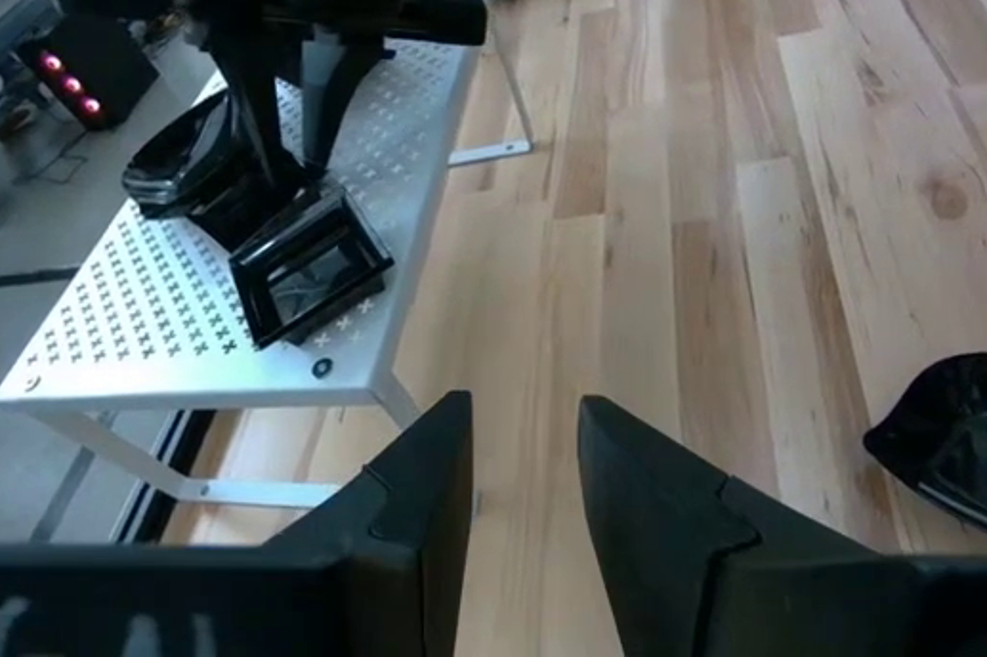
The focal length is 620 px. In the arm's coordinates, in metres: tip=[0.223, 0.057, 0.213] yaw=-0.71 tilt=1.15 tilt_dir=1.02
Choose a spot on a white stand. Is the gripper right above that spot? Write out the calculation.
White stand: at (151, 333)
Spot straight below the gripper: below the picture
Offset right in the picture ≈ -0.202 m
Offset up in the picture ≈ 0.139 m
Picture right, in the arm's axes = (cos(yaw), sin(yaw)) = (cos(-0.71), sin(-0.71)) = (0.758, -0.652)
Picture up, in the arm's axes = (-sin(yaw), cos(yaw)) = (0.652, 0.758)
Move = offset right · picture right + offset up · picture up = -0.202 · (0.758, -0.652) + 0.139 · (0.652, 0.758) = (-0.062, 0.237) m
Goal = tip + move = (0.223, 0.057) + (-0.062, 0.237) = (0.161, 0.294) m
Distance to move = √((-0.062)² + 0.237²) = 0.245 m
Lined up (within 0.02 m)? 0.245 ≥ 0.02, so no
